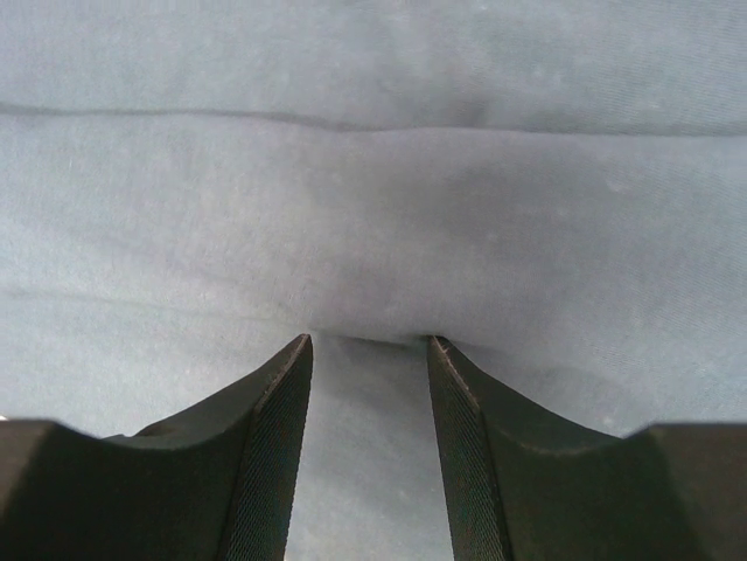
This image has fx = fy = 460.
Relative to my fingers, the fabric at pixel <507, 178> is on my right.
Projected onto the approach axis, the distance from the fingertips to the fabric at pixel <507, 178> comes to 27 millimetres.
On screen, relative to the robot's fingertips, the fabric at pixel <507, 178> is higher.
